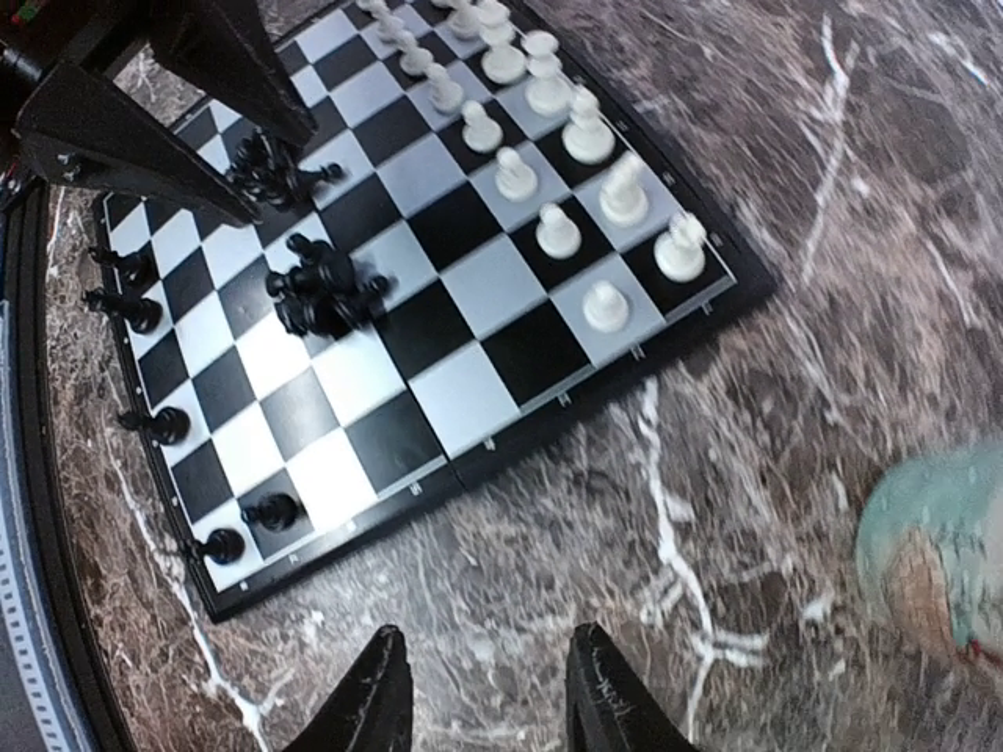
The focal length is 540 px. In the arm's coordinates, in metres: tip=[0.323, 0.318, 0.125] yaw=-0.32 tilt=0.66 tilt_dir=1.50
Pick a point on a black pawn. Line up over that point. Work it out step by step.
Black pawn: pixel (144, 312)
Where the gripper would land: (544, 562)
Offset right in the image: about -0.198 m
Offset up in the image: about 0.110 m
Image right, in the arm's axes = (cos(yaw), sin(yaw)) = (cos(-0.32), sin(-0.32)) = (0.949, -0.315)
Image up, in the arm's axes = (-sin(yaw), cos(yaw)) = (0.315, 0.949)
Move = offset right * image right + offset up * image up = -0.198 * (0.949, -0.315) + 0.110 * (0.315, 0.949) = (-0.153, 0.167) m
New position = tip + move = (0.323, 0.318) + (-0.153, 0.167) = (0.170, 0.485) m
Distance to move = sqrt((-0.153)^2 + 0.167^2) = 0.226 m
Lined up before moving (within 0.02 m)? 0.226 >= 0.02, so no
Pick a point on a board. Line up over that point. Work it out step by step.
Board: pixel (373, 423)
Where the gripper would land: (544, 562)
Offset right in the image: about -0.065 m
Offset up in the image: about 0.054 m
Image right, in the arm's axes = (cos(yaw), sin(yaw)) = (cos(-0.32), sin(-0.32)) = (0.949, -0.315)
Image up, in the arm's axes = (-sin(yaw), cos(yaw)) = (0.315, 0.949)
Move = offset right * image right + offset up * image up = -0.065 * (0.949, -0.315) + 0.054 * (0.315, 0.949) = (-0.045, 0.072) m
New position = tip + move = (0.323, 0.318) + (-0.045, 0.072) = (0.278, 0.390) m
Distance to move = sqrt((-0.045)^2 + 0.072^2) = 0.085 m
Lined up before moving (within 0.02 m)? 0.085 >= 0.02, so no
